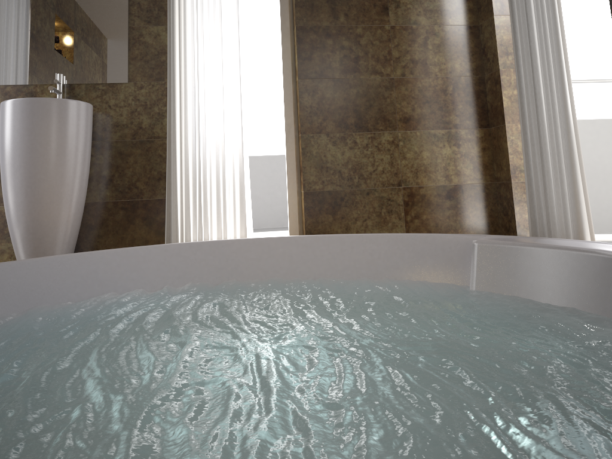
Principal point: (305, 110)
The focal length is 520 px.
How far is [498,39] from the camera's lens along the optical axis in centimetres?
332

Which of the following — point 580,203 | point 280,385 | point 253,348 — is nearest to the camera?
point 280,385

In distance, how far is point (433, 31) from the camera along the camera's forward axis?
3.49m

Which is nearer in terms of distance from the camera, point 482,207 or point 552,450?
point 552,450

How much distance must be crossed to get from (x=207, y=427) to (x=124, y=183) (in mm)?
2609

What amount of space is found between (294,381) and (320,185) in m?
2.44

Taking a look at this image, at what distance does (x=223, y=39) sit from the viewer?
3282 millimetres

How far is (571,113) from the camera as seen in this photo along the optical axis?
2.57 metres

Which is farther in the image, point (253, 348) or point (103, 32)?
point (103, 32)

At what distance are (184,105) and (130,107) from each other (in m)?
0.33

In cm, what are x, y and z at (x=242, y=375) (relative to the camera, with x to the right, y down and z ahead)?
(-10, 42, 83)

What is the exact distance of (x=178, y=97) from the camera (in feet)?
10.4

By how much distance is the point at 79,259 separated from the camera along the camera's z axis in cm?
157

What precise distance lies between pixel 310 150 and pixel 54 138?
1.45 meters

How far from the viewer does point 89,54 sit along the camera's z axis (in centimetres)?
315

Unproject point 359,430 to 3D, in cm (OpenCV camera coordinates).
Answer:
(6, 38, 62)

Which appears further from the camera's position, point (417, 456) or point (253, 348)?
point (253, 348)

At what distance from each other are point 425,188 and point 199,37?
5.69 feet

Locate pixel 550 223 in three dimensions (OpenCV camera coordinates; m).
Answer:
(1.28, 0.59, 2.70)

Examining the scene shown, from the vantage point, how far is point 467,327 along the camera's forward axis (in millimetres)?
1056

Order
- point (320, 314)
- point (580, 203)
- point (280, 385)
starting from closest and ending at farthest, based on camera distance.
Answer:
point (280, 385), point (320, 314), point (580, 203)

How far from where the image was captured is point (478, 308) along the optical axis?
1.20 metres

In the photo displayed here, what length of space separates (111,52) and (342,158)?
1.57m
